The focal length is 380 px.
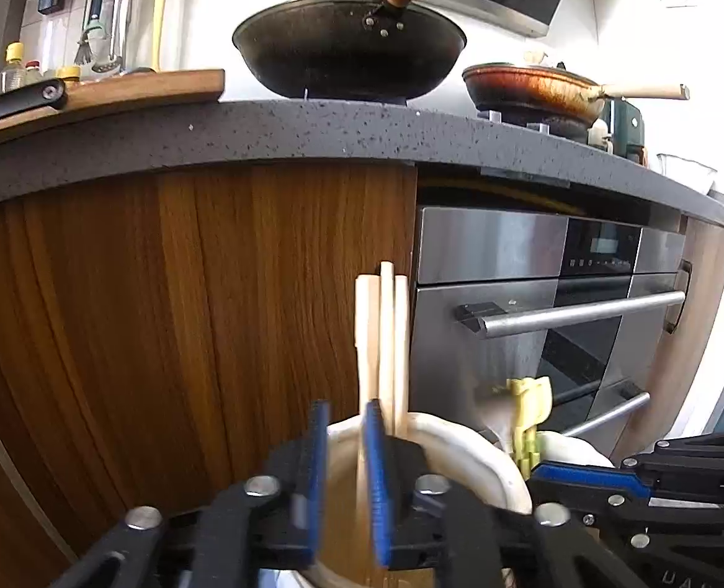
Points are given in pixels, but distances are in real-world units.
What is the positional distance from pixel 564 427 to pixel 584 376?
0.097 meters

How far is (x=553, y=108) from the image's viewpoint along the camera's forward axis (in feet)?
1.969

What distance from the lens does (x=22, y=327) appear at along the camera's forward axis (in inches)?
9.41

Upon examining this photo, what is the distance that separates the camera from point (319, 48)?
1.355 ft

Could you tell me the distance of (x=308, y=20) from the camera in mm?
384

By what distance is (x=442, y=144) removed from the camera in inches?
11.41

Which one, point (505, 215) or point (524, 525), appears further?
point (505, 215)

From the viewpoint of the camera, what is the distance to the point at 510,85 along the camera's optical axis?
0.609 m

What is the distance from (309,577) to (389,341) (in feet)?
0.279

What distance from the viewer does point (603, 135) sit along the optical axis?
84.2cm

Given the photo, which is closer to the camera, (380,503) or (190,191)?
(380,503)

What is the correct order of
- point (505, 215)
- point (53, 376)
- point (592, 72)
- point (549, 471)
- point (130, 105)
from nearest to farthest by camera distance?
point (549, 471) → point (130, 105) → point (53, 376) → point (505, 215) → point (592, 72)

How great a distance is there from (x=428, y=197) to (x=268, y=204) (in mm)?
150

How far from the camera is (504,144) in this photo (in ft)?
1.011

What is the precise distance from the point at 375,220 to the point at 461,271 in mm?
108

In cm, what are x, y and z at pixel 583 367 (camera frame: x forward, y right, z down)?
(51.9, 34.9, 10.8)

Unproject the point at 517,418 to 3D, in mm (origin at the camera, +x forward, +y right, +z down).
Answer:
(169, 77, 59)

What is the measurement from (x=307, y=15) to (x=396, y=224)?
30.6cm

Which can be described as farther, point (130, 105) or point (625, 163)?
point (625, 163)

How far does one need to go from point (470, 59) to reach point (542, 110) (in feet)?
1.278

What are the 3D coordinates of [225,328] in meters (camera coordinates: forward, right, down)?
(0.311, -0.116, 0.028)

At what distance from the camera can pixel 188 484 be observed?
1.151 feet

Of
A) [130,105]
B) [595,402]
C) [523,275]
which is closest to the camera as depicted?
[130,105]
